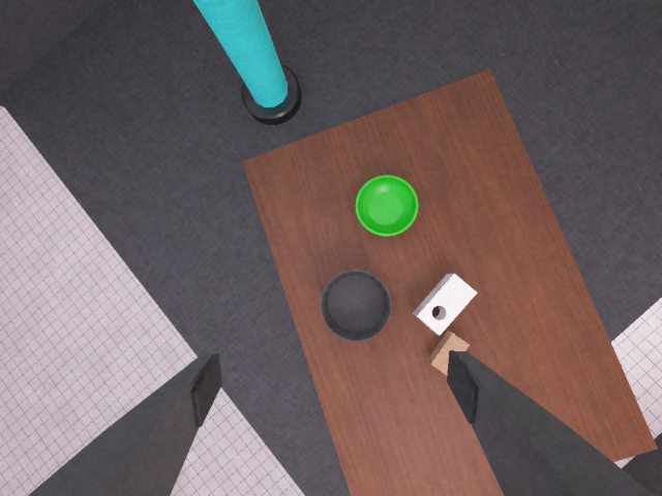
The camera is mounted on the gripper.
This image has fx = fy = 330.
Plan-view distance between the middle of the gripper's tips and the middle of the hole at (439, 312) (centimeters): 11.6
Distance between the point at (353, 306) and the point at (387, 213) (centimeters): 14.4
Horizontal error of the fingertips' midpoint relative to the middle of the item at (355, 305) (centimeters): 1.0
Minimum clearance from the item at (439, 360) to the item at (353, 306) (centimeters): 8.1
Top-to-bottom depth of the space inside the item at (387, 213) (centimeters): 2.0
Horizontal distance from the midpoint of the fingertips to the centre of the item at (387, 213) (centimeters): 15.2
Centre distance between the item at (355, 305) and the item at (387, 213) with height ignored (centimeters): 14.4
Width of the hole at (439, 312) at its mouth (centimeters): 1.9
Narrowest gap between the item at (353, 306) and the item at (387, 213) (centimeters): 5.5
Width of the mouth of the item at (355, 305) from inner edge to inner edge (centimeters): 9.0
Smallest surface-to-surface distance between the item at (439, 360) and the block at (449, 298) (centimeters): 1.4
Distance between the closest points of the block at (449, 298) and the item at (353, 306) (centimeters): 3.5
